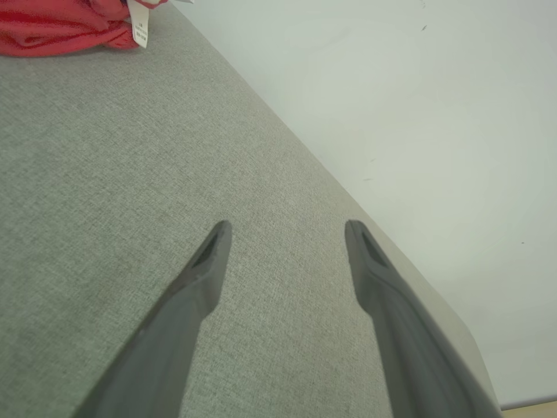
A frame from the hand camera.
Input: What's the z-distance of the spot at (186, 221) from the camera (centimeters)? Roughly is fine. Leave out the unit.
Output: 20
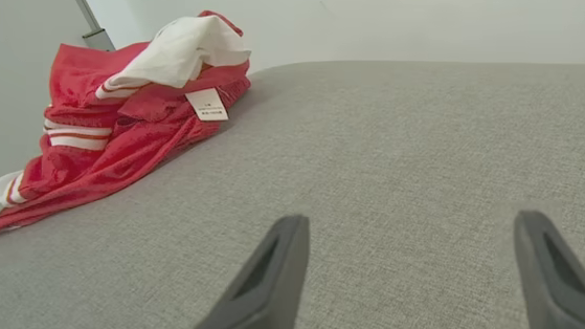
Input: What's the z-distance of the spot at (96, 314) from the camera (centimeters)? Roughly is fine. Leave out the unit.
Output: 31
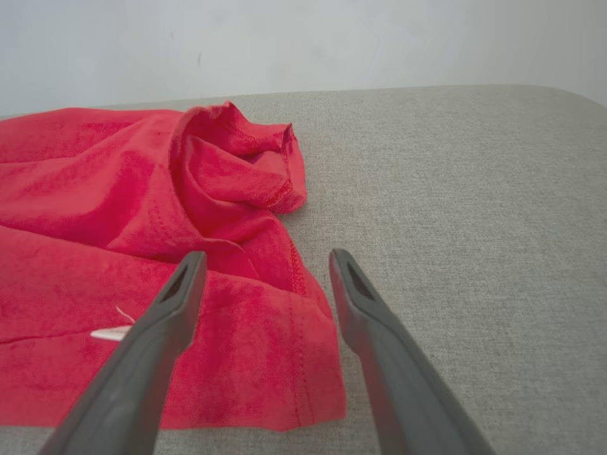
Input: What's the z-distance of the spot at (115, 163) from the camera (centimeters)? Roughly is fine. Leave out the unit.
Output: 17
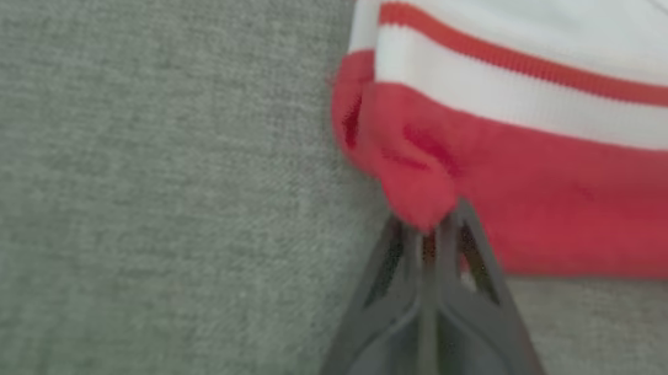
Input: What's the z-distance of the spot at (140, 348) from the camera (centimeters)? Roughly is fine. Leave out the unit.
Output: 9
